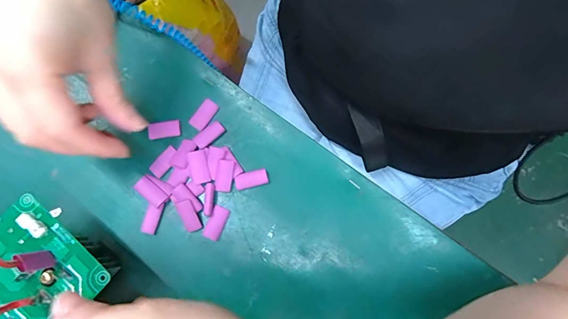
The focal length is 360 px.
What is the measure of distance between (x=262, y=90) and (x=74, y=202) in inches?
10.55

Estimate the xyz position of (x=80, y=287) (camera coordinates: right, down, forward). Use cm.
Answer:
(-12.4, 7.8, 22.1)

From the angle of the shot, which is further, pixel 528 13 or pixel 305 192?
pixel 305 192

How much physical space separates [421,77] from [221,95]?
0.160 m

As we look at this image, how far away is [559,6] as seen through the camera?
0.471 ft

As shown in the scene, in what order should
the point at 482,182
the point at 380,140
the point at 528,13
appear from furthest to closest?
1. the point at 482,182
2. the point at 380,140
3. the point at 528,13

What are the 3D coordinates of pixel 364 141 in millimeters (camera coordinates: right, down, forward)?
(80, -18, 360)

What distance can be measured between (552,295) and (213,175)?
22.7 centimetres

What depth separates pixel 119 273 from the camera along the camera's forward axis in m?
0.268

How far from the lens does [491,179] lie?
1.420ft

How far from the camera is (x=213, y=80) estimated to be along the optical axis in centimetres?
30.3

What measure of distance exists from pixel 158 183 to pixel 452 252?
0.742 feet

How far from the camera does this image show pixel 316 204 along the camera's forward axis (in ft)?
0.918

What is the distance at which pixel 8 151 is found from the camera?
0.292 metres

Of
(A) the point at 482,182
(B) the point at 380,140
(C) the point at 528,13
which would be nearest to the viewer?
(C) the point at 528,13

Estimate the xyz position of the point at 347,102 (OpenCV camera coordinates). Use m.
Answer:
(0.063, -0.056, 0.359)

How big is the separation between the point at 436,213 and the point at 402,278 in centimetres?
18.9

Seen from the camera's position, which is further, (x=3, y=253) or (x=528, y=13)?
(x=3, y=253)

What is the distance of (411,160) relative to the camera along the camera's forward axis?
39.3cm

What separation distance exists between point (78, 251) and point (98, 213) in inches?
2.42

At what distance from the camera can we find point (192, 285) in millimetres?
272

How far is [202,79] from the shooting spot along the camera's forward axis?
307mm

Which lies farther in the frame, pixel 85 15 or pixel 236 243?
pixel 236 243
